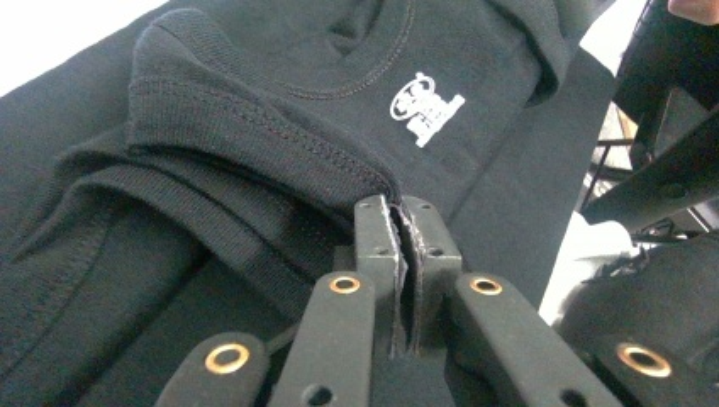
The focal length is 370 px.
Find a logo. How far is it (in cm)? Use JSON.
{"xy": [424, 105], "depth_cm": 16.1}
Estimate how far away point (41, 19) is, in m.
0.13
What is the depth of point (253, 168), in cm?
9.5
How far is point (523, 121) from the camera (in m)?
0.22
